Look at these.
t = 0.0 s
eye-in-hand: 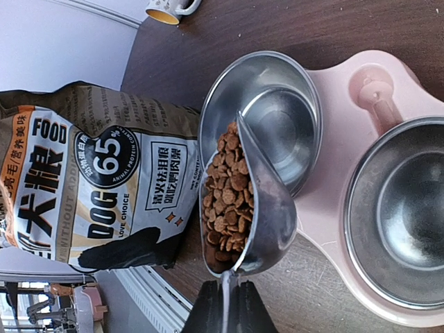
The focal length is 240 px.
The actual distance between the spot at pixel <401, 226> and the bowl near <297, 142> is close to 11.3 centimeters.
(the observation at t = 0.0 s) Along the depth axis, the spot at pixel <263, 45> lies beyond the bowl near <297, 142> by 7.7 centimeters.
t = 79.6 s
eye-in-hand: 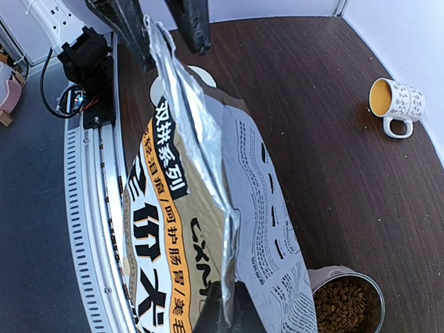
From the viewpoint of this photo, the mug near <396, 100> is 38.6 centimeters away.
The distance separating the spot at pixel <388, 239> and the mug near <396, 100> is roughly 27.7 centimeters.
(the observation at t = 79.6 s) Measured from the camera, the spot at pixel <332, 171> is 40.2 centimeters away.
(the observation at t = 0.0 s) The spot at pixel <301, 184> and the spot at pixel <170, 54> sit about 45.3 centimeters from each other.
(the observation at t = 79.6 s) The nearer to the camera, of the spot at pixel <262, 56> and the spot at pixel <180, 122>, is the spot at pixel <180, 122>.
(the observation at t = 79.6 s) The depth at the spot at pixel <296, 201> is 37.9 centimeters.
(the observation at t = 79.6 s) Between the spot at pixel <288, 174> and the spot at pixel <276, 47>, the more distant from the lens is the spot at pixel <276, 47>.
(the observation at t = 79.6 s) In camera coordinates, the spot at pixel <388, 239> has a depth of 35.7 centimeters.
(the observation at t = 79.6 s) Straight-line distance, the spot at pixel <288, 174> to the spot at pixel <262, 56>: 28.8 centimeters.
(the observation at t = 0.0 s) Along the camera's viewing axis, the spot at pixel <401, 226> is 13.4 centimeters out.
